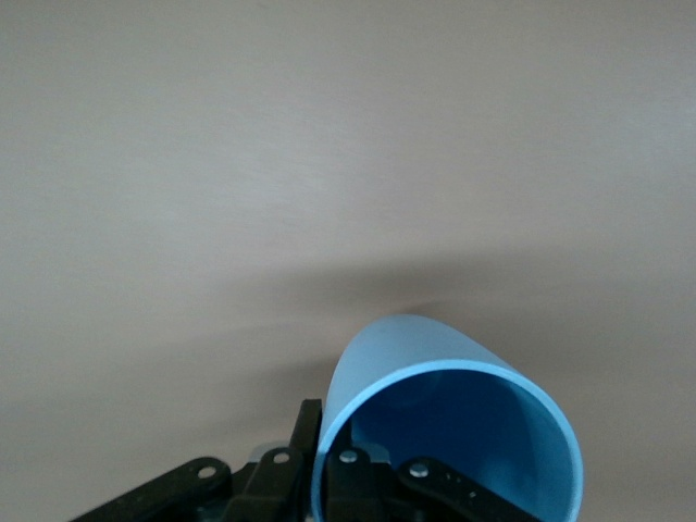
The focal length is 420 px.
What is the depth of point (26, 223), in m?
0.271
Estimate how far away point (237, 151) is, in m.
0.267
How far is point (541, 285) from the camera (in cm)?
28.4
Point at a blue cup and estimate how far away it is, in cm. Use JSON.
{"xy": [419, 390], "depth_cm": 24.4}
